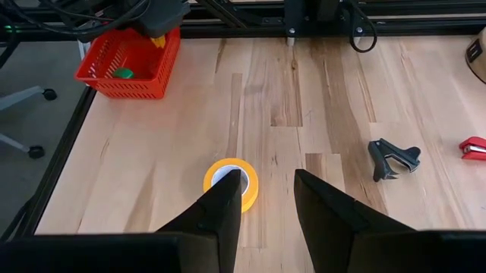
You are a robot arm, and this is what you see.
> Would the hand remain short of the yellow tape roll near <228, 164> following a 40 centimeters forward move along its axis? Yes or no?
No
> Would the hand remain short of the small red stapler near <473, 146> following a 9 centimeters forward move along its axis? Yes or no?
Yes
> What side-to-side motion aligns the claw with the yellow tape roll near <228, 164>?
3.3 centimeters to the left.
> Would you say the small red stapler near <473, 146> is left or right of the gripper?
Right, no doubt.
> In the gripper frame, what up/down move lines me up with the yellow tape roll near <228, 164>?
The up/down move of the end effector in its own frame that lines it up with the yellow tape roll near <228, 164> is 7.6 centimeters down.
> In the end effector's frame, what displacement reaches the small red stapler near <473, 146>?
It's 26.2 centimeters to the right, 6.0 centimeters down and 17.6 centimeters forward in the gripper's frame.
